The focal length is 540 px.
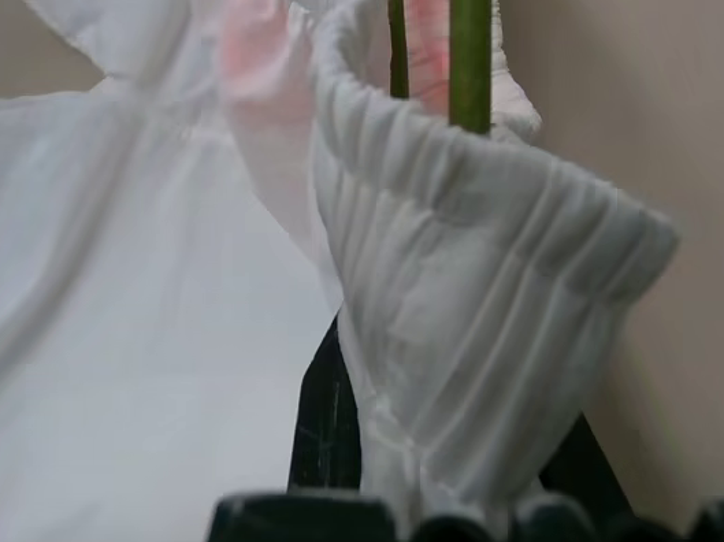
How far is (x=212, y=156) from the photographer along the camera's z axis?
8.61 inches

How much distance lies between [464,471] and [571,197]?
0.124 feet

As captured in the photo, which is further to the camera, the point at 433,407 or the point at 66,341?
the point at 66,341

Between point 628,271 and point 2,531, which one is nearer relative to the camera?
point 628,271

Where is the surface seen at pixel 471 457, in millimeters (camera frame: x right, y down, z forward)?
(14, 25, 72)

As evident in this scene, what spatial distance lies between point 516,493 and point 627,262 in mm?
33

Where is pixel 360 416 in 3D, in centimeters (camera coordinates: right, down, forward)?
(0.0, 1.9, 7.3)

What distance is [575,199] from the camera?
6.4 cm

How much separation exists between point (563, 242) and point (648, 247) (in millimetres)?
10

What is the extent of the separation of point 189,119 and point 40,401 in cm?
12.2

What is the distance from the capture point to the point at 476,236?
6.9 cm

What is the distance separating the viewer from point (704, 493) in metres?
0.164

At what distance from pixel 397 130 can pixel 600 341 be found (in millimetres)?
39

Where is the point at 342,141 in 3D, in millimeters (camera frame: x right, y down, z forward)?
(-3, -18, 73)

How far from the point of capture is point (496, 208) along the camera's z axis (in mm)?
67

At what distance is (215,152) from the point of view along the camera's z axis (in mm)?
219

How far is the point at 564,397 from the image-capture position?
7.2 centimetres

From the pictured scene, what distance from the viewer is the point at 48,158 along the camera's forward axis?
0.232 metres

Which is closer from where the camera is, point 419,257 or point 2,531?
point 419,257

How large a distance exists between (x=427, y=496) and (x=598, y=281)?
0.115ft

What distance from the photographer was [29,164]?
0.232 metres
